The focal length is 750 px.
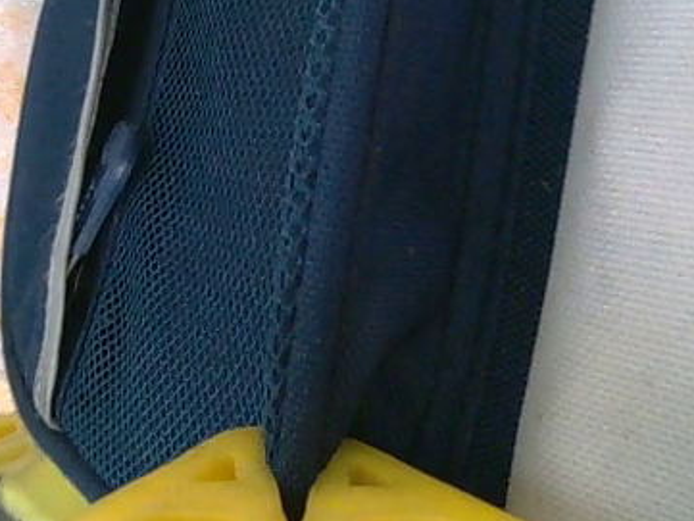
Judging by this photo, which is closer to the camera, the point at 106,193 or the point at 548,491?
the point at 548,491

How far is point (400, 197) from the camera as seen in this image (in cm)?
9.0

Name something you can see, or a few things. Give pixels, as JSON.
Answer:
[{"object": "navy fabric", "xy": [258, 124]}]

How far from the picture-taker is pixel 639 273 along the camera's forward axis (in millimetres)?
92

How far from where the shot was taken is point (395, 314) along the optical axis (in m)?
0.092

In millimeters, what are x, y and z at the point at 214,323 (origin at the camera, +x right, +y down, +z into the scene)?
(-19, 9, 109)

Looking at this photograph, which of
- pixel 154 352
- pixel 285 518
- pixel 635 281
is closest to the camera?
pixel 285 518

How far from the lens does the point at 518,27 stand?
0.336 ft

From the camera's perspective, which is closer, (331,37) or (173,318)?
(331,37)

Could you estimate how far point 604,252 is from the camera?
0.314 ft

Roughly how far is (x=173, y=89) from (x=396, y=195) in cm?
4.8

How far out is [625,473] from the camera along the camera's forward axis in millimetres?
92

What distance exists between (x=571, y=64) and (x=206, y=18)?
55 mm

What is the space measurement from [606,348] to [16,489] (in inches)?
5.67

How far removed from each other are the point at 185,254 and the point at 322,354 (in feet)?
0.130

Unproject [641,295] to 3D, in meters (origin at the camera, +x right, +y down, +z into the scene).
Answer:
(0.035, 0.004, 0.092)

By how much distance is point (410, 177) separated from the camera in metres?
0.091

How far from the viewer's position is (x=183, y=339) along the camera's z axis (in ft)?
0.365
